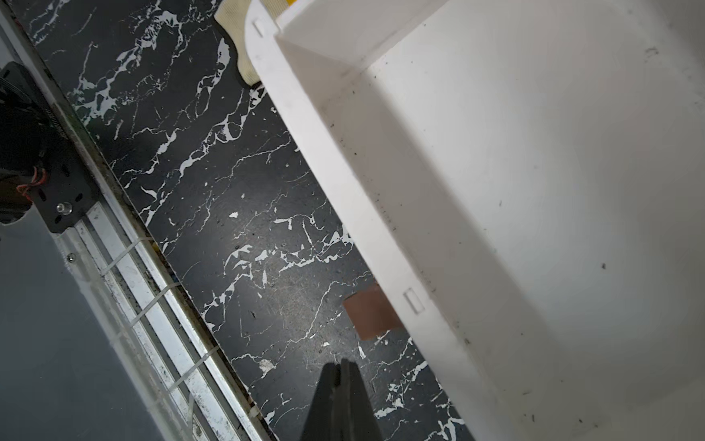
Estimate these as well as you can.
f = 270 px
### I'd like the distance from the camera to the open drawer at (343, 165). Give it in cm. A rough figure will do.
Approximately 11 centimeters

### Is point (349, 415) or point (128, 389) the nearer one?
Point (349, 415)

### From the camera's point of view, is point (415, 196) or point (178, 46) farther away?
Point (178, 46)

### What is the distance between the camera and point (200, 359)? Give it in cm. A rough figure will do.
Approximately 27 centimeters

